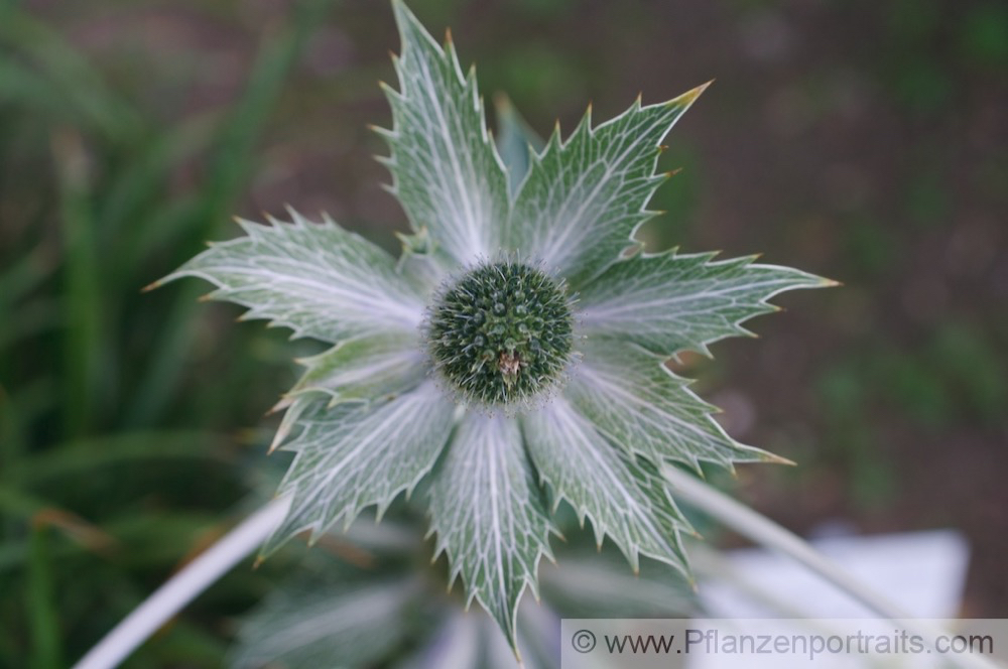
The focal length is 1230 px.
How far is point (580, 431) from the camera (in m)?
0.18
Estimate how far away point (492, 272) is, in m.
0.18
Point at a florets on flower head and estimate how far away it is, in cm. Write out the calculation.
Position in the image: (501, 333)
Edges: (452, 391), (550, 277)
Size in pixels = sqrt((550 - 452)**2 + (391 - 277)**2) = 150 px
Real size ~ 2.2 cm
Distance from the camera = focal length * real size / size in pixels = 1230 * 2.2 / 150 = 18.0 cm
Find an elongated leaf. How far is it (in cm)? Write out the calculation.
Position in the image: (309, 280)
Edges: (191, 260), (422, 304)
Size in pixels = sqrt((422 - 191)**2 + (304 - 260)**2) = 235 px
Real size ~ 3.4 cm
Distance from the camera = focal length * real size / size in pixels = 1230 * 3.4 / 235 = 17.8 cm
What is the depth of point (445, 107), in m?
0.18
